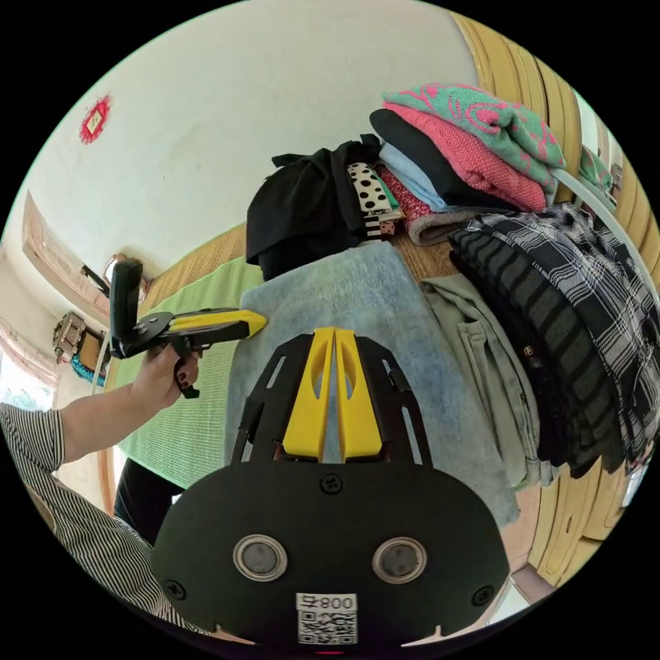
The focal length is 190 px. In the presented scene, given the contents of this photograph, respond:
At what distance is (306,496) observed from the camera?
4.2cm

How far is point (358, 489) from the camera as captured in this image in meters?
0.04

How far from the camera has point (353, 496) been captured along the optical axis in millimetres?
42
